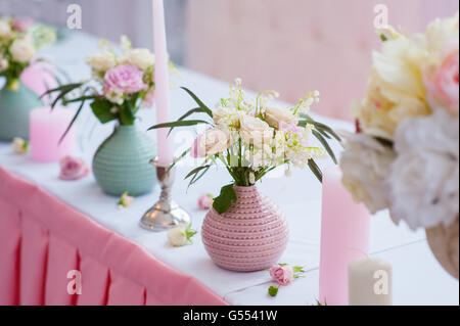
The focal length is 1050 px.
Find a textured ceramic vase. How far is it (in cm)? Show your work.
Pixel: (245, 233)
Opposite edges: (208, 252), (282, 215)
Apparent size = sqrt((282 - 208)**2 + (252 - 215)**2) = 83 px
Actual size ~ 11.3 cm
Depth = focal length * actual size / apparent size = 1050 * 11.3 / 83 = 143.0 cm
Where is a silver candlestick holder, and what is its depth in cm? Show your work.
Pixel: (165, 204)
Opposite edges: (164, 230), (166, 167)
Apparent size = sqrt((166 - 164)**2 + (230 - 167)**2) = 63 px
Actual size ~ 9.8 cm
Depth = focal length * actual size / apparent size = 1050 * 9.8 / 63 = 163.3 cm
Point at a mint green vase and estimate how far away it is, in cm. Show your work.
Pixel: (126, 163)
Opposite edges: (120, 195), (131, 126)
Apparent size = sqrt((131 - 120)**2 + (195 - 126)**2) = 70 px
Actual size ~ 11.8 cm
Depth = focal length * actual size / apparent size = 1050 * 11.8 / 70 = 177.0 cm
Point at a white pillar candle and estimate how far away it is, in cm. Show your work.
Pixel: (370, 282)
Opposite edges: (368, 258), (371, 305)
Apparent size = sqrt((371 - 368)**2 + (305 - 258)**2) = 47 px
Actual size ~ 5.2 cm
Depth = focal length * actual size / apparent size = 1050 * 5.2 / 47 = 116.2 cm
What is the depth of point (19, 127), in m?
2.145
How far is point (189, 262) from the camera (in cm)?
147.1
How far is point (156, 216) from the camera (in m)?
1.613
